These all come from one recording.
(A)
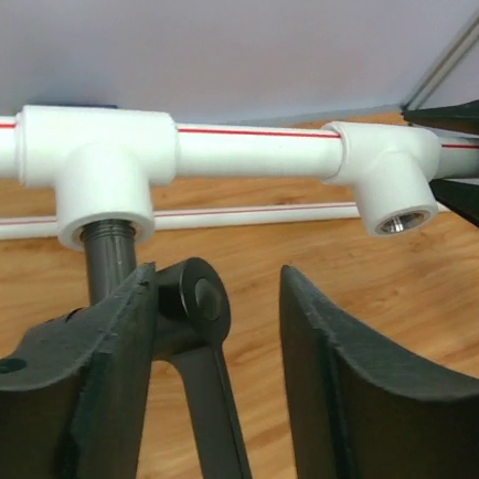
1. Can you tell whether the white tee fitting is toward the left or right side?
right
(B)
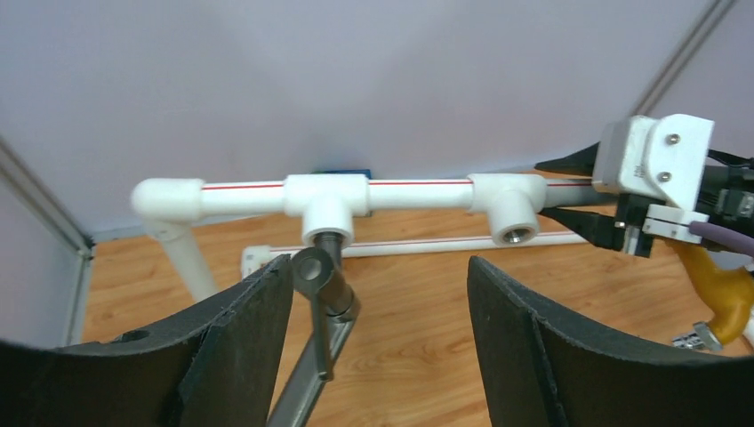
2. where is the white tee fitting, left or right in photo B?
right
